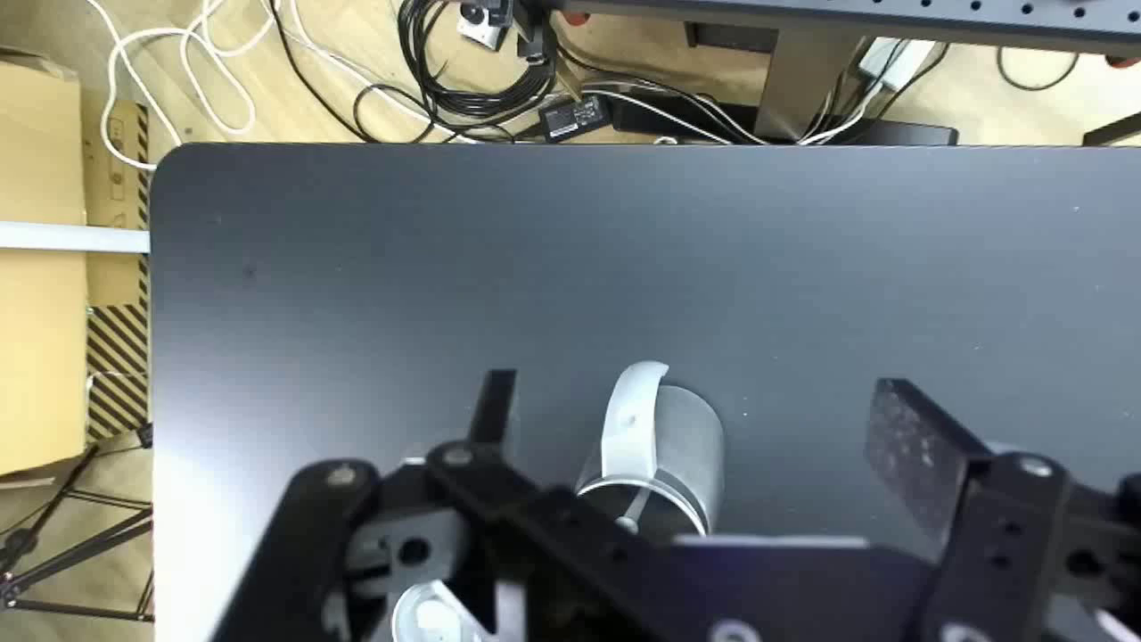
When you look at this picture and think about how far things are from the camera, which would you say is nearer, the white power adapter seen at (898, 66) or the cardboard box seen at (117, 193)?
the white power adapter
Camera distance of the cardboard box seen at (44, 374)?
approx. 126.9 cm
